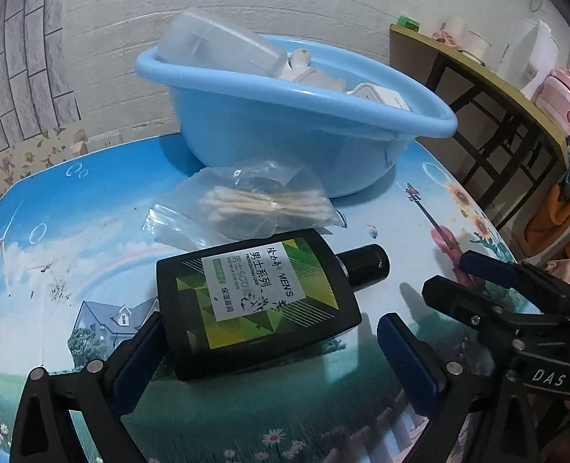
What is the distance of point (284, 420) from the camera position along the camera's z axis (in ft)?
0.290

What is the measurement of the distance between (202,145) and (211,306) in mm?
104

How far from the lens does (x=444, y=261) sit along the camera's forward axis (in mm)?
171

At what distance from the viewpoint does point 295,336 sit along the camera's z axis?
0.096m

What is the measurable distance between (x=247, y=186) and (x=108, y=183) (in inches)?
5.40

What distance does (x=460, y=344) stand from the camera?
0.408 ft

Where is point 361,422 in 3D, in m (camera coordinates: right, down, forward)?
(0.040, 0.095, 0.091)

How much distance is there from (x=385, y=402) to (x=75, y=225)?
0.771 feet

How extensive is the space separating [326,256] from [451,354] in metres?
0.113

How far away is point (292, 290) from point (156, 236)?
9.0cm

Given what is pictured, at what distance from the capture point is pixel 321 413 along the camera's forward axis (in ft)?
0.304

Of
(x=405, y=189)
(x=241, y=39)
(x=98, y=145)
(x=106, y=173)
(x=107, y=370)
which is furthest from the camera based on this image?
(x=98, y=145)

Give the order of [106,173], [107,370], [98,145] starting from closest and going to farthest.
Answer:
[107,370]
[106,173]
[98,145]

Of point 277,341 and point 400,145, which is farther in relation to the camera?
point 400,145

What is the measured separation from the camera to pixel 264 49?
0.088m

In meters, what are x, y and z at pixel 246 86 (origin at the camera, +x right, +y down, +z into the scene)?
(-0.014, -0.054, 0.079)

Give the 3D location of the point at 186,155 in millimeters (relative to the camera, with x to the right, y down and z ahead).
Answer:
(-87, -69, 198)

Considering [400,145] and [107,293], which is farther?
[400,145]

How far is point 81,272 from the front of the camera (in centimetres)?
11.4

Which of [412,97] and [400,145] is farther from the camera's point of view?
[412,97]

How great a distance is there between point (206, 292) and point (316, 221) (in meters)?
0.070

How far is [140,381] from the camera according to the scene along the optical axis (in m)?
0.066

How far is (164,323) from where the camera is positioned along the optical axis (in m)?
0.087
